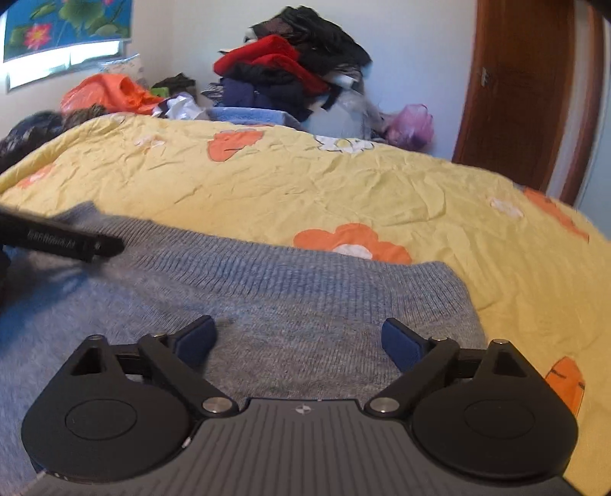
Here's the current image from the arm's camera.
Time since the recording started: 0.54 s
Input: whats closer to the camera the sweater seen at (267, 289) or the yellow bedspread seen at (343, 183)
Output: Looks like the sweater.
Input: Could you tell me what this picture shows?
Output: A black gripper is held over a grey knitted garment lying on a yellow patterned bedspread, with piles of clothes and a brown door in the background.
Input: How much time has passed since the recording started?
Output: 0.54 seconds
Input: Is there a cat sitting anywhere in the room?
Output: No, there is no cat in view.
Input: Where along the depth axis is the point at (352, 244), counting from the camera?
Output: I'd say 23.4 cm.
